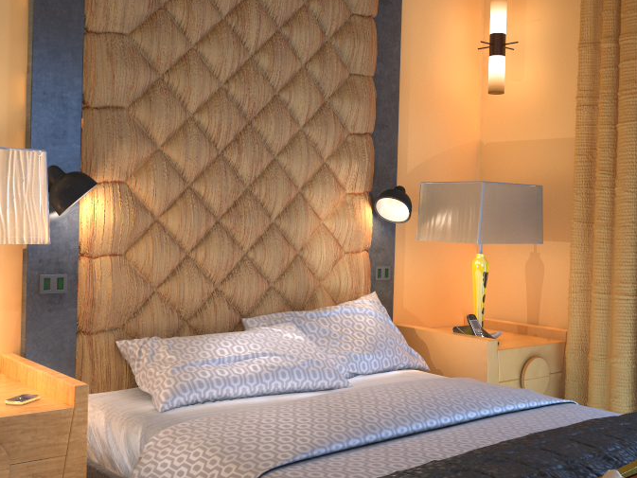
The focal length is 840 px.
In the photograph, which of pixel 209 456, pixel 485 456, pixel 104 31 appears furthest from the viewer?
pixel 104 31

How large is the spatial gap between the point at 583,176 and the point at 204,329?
196cm

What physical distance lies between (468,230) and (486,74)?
125 centimetres

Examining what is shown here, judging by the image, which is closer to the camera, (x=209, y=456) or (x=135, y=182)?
(x=209, y=456)

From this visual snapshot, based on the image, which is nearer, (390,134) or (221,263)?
(221,263)

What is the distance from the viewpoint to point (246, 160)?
372 centimetres

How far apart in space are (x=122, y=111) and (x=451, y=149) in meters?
2.01

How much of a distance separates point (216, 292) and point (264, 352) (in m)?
0.45

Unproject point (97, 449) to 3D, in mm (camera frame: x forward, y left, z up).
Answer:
(3054, 788, -752)

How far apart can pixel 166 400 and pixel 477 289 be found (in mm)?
1828

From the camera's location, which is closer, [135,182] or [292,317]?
[135,182]

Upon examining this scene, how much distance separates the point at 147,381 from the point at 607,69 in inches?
99.5

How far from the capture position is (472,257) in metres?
4.83

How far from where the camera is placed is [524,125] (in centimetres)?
457

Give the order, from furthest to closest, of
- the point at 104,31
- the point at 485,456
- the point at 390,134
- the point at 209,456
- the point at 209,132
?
the point at 390,134 → the point at 209,132 → the point at 104,31 → the point at 209,456 → the point at 485,456

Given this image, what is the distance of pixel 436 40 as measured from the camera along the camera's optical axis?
4572 mm

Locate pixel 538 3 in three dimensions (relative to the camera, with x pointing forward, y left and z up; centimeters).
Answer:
(450, -119, 128)

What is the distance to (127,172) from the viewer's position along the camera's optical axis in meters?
3.40

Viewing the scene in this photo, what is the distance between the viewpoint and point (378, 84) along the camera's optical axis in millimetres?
4245

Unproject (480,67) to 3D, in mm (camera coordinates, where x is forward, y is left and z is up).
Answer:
(4806, -937, 992)

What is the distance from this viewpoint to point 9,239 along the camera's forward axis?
8.59 feet

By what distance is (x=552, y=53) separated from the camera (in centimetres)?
443

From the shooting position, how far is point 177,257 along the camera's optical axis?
11.6 feet
